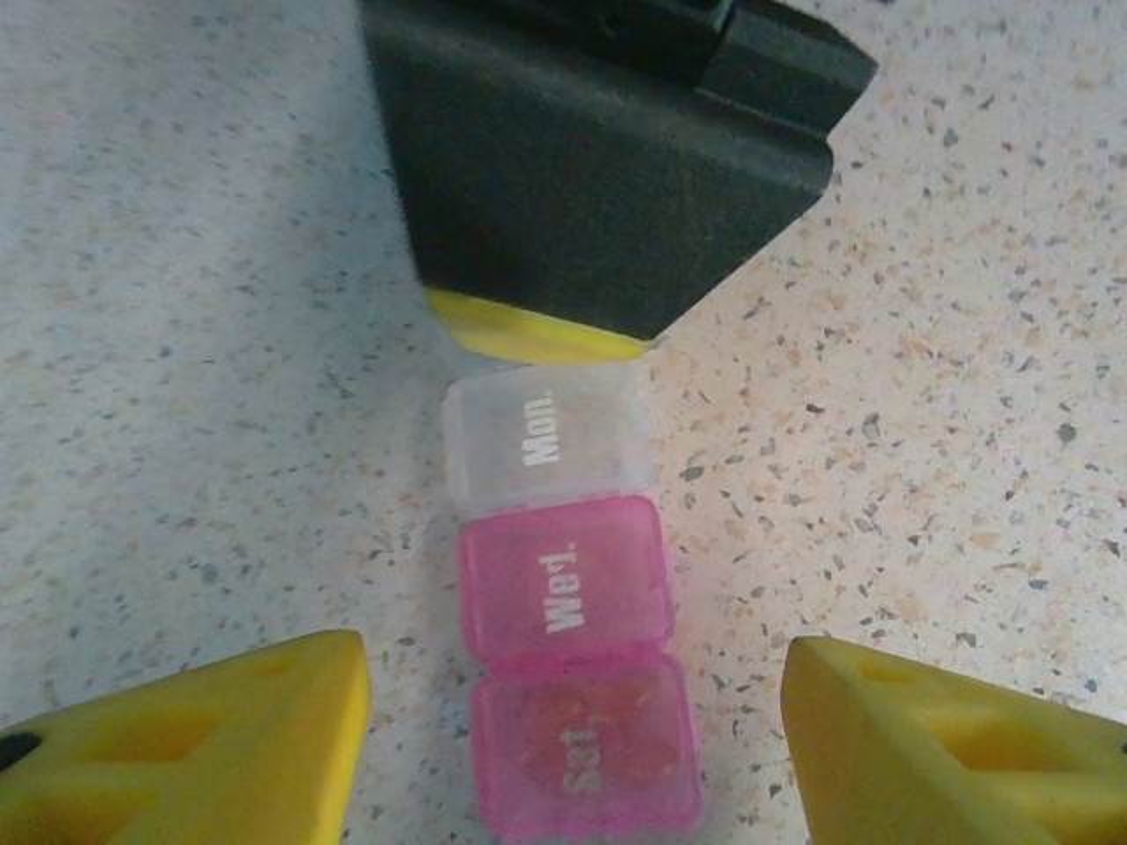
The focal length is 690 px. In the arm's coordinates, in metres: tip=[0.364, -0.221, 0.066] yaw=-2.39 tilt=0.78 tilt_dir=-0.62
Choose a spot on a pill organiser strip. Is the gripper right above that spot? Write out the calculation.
Pill organiser strip: pixel (562, 581)
Where the gripper would land: (607, 662)
Error right in the image ≈ -0.009 m
Error up in the image ≈ 0.014 m
Image right, in the arm's axes = (cos(yaw), sin(yaw)) = (cos(-2.39), sin(-2.39)) = (-0.731, -0.683)
Image up, in the arm's axes = (-sin(yaw), cos(yaw)) = (0.683, -0.731)
Move = error right · image right + error up · image up = -0.009 · (-0.731, -0.683) + 0.014 · (0.683, -0.731) = (0.016, -0.004) m
Goal = tip + move = (0.364, -0.221) + (0.016, -0.004) = (0.380, -0.225) m
Distance to move = √(0.016² + (-0.004)²) = 0.016 m
Lined up (within 0.02 m)? 0.016 < 0.02, so yes
